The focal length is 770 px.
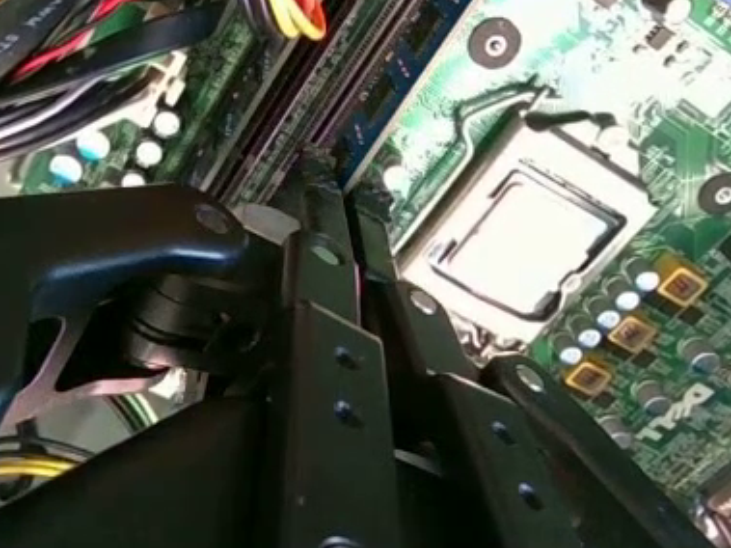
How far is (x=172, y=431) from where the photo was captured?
0.078 meters

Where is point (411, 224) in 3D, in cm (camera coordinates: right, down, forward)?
(1.1, -1.3, 19.9)

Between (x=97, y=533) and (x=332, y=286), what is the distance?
0.195 ft

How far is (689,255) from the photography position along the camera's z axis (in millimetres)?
215

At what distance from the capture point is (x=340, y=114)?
7.01 inches

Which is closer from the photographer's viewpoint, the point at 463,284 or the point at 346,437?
the point at 346,437

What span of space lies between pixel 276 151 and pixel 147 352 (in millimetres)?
86

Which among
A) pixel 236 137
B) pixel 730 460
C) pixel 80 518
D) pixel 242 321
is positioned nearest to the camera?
pixel 80 518

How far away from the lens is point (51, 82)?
117 mm

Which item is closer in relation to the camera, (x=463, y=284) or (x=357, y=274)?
(x=357, y=274)

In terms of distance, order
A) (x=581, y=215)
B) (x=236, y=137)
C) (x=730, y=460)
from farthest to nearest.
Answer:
(x=730, y=460)
(x=581, y=215)
(x=236, y=137)

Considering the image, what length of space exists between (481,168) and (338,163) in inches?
1.46

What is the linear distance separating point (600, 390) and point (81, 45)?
0.179 m

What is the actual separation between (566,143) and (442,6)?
47 millimetres

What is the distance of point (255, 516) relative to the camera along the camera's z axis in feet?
0.232

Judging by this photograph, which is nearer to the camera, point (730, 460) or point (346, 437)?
point (346, 437)

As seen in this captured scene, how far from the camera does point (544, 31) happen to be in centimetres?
17.7

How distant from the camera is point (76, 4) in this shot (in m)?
0.107

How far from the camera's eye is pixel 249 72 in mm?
167

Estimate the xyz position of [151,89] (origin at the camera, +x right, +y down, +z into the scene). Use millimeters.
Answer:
(-43, -37, 150)

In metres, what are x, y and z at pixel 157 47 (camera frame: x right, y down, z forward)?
(-0.035, -0.038, 0.125)

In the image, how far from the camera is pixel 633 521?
10.2 cm
